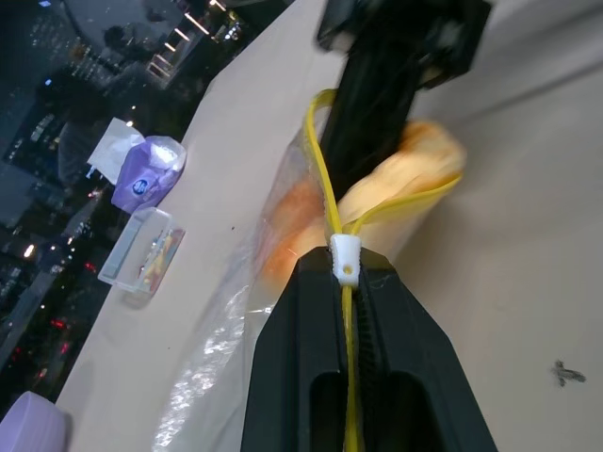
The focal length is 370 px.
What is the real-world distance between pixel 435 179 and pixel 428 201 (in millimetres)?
10

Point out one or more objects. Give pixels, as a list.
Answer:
- clear plastic bag (284,245)

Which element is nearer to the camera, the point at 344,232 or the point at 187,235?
the point at 344,232

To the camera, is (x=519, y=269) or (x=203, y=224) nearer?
(x=519, y=269)

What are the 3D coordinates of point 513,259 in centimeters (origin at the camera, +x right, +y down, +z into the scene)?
(8.1, 1.2, 14.2)

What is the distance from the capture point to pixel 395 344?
0.207 feet

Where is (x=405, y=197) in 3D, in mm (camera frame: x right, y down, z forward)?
(34, -10, 124)

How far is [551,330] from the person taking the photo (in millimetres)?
122

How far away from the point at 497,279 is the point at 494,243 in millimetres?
16

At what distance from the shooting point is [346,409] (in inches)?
2.44

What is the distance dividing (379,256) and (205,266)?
0.290 meters

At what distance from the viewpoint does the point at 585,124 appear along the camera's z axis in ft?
0.484

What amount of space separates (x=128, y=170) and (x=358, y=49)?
48.9cm

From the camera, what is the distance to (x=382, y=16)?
0.421 feet

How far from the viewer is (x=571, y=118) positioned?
0.503 feet

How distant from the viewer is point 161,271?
1.430ft

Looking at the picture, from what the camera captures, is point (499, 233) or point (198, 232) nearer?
point (499, 233)

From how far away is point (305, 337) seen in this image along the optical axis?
0.064 metres
